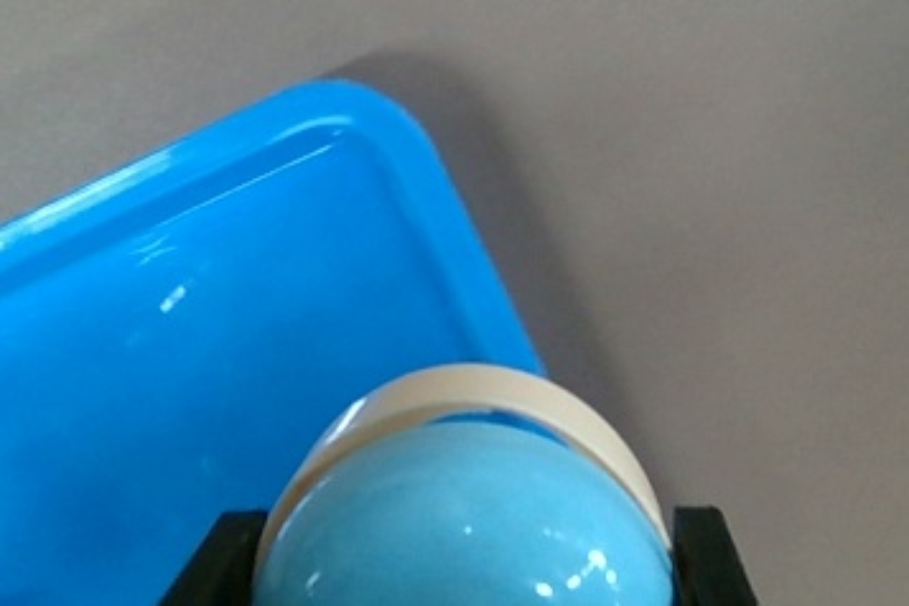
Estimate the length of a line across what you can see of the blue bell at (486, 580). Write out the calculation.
True span ≈ 5.6 cm
Edge pixels: (253, 580), (673, 580)
Apparent span = 673 - 253 = 420 px
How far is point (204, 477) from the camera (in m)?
0.375
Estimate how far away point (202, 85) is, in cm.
34.2
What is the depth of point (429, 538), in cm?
11.8
